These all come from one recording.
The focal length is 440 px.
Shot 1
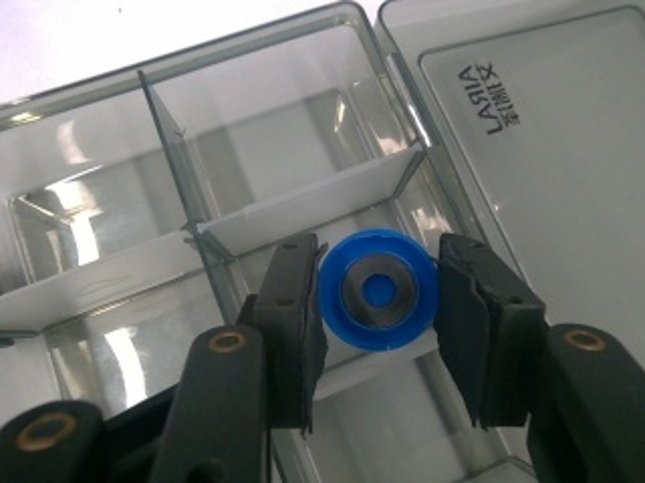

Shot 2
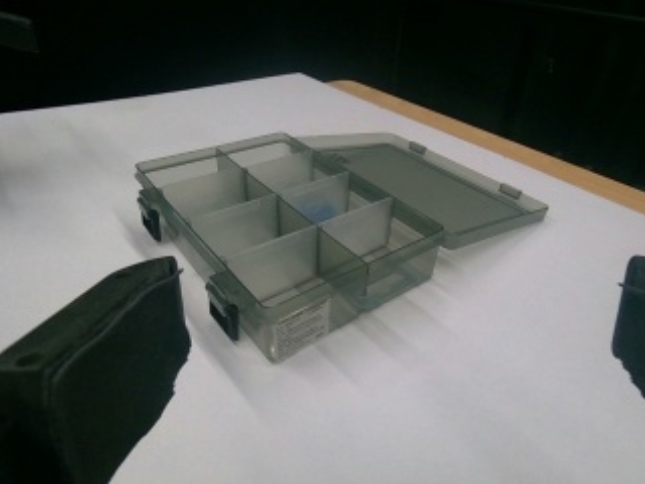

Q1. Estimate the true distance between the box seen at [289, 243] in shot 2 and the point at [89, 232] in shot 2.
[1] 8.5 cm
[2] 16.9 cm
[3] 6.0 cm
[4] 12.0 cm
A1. 2

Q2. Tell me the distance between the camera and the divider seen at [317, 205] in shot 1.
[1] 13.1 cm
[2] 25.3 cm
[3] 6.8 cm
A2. 1

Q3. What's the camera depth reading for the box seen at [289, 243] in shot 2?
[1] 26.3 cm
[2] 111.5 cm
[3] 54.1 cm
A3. 1

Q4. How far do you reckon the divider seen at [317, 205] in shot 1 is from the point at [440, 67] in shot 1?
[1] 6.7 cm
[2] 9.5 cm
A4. 1

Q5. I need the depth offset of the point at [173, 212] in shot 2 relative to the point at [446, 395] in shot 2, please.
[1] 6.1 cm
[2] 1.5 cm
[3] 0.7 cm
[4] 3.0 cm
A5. 1

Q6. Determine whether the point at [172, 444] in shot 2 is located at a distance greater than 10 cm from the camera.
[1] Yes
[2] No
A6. 1

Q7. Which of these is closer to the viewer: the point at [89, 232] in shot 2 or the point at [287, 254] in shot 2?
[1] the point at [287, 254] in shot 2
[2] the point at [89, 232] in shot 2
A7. 1

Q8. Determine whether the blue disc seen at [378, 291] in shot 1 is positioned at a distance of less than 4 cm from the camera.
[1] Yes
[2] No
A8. 2

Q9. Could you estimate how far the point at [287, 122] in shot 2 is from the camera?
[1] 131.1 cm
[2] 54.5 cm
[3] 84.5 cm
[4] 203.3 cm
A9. 2

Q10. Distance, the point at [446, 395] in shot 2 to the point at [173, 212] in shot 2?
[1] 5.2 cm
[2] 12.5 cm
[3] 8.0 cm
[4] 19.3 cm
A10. 4

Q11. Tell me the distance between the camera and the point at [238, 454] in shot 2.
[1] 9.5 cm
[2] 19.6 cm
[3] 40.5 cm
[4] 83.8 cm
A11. 2

